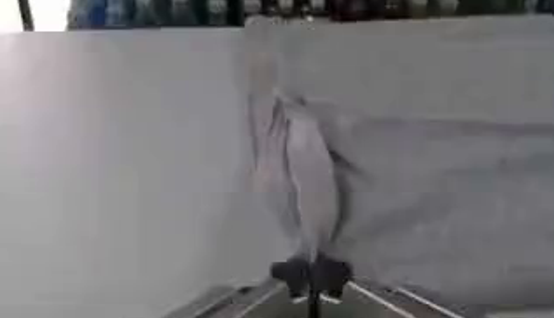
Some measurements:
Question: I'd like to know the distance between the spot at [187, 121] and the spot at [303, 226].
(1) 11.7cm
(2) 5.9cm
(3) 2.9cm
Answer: (1) 11.7cm

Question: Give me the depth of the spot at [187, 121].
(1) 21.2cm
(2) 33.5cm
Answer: (2) 33.5cm

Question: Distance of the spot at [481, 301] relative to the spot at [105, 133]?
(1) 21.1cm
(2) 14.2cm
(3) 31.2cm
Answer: (1) 21.1cm

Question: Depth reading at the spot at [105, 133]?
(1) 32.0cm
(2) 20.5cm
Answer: (1) 32.0cm

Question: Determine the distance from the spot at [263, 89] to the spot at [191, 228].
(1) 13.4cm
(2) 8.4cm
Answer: (1) 13.4cm

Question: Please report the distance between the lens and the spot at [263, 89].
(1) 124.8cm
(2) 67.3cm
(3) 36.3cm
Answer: (3) 36.3cm

